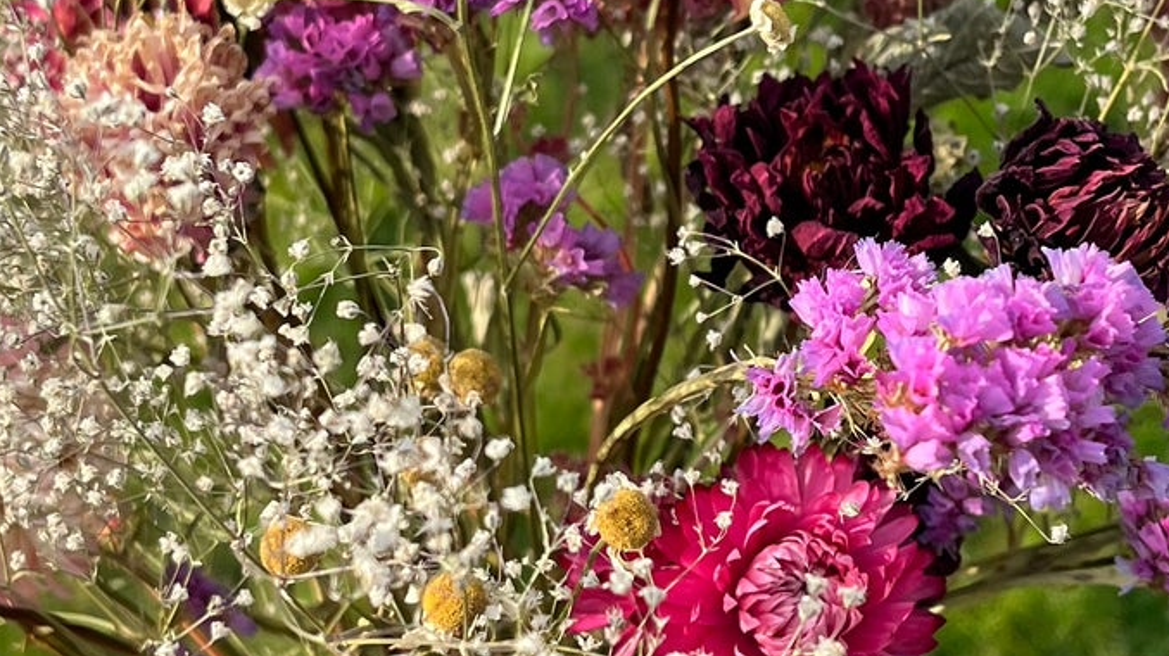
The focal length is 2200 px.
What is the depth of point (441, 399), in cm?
38.5
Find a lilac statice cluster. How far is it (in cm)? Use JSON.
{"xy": [998, 370], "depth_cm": 33.3}
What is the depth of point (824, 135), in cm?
36.0
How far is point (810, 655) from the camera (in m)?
0.340
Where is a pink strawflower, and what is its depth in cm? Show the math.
Location: (779, 599)
Opposite edges: (575, 610), (941, 591)
Size in pixels = √((941 - 575)² + (610 - 591)²) = 366 px
Real size ≈ 5.8 cm
Depth = focal length · real size / size in pixels = 2200 · 5.8 / 366 = 34.9 cm
